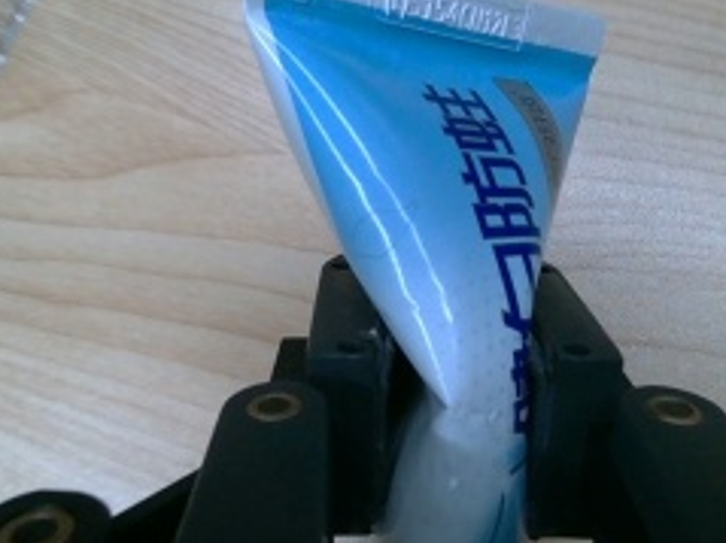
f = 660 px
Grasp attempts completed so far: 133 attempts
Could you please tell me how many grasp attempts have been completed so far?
133 attempts
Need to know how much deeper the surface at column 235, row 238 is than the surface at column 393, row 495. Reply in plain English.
Roughly 75 millimetres.
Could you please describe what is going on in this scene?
A black two-fingered gripper is around a blue and white squeeze tube with dark blue Chinese characters printed on it. The tube looks twisted or creased near the gripper's jaws. Behind it is a light surface with a wood-grain pattern.
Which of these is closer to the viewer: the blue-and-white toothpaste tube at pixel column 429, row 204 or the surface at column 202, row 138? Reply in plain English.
The blue-and-white toothpaste tube at pixel column 429, row 204 is closest.
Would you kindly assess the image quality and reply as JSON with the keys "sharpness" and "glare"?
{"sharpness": "somewhat soft", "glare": "bright reflections on the shiny packaging"}
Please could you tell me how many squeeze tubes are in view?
Just one
